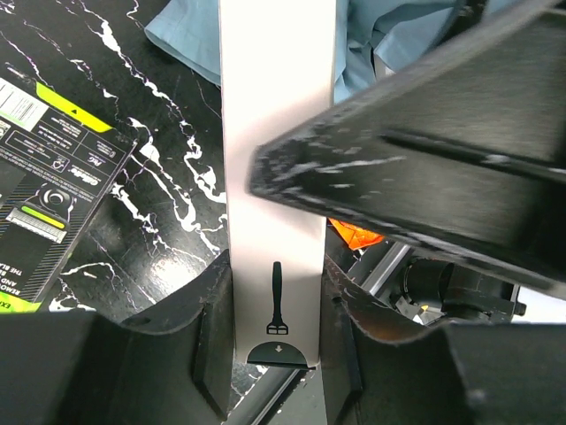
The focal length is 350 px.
Operator: Looking at this photo, what's the depth of the surface at <352, 307>?
a. 47 millimeters b. 88 millimeters c. 25 millimeters d. 165 millimeters
Robot: b
Operator: Distance between the surface at <27, 254> and the surface at <421, 15> please
a. 391 millimeters b. 254 millimeters c. 165 millimeters d. 603 millimeters
Robot: a
Operator: Find out if the surface at <421, 15> is farther than 200 millimeters from the camera
a. Yes b. No
Robot: a
Operator: Would the surface at <462, 256> be more than 140 millimeters from the camera in this shot?
a. Yes b. No
Robot: b
